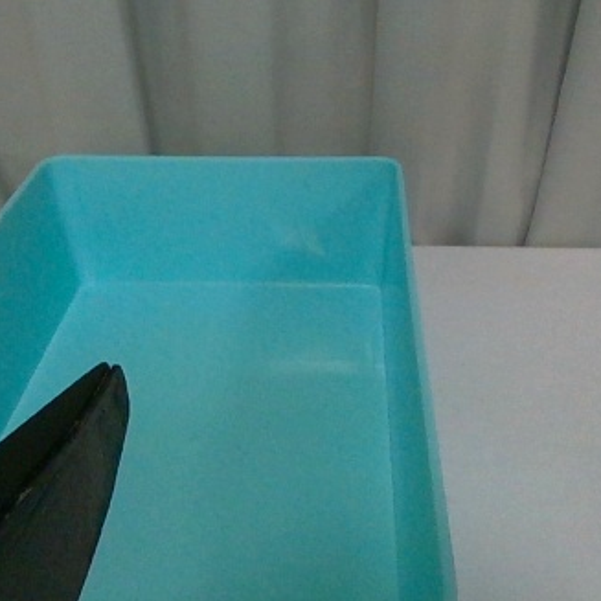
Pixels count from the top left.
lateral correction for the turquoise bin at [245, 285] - left
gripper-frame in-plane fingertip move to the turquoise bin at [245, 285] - 80 millimeters left, 241 millimeters down
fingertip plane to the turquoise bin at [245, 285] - 358 millimeters
